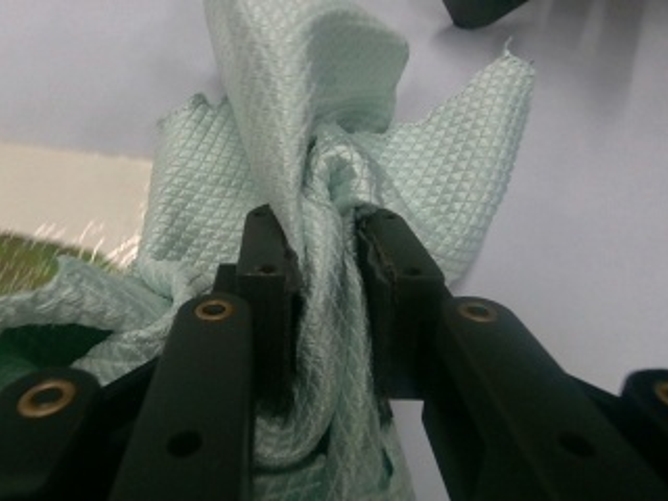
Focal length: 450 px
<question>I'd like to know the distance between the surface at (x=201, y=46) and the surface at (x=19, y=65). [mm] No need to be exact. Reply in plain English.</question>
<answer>Around 55 millimetres.</answer>
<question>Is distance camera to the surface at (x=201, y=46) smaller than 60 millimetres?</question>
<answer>No</answer>
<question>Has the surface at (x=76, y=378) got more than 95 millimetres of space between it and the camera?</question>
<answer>No</answer>
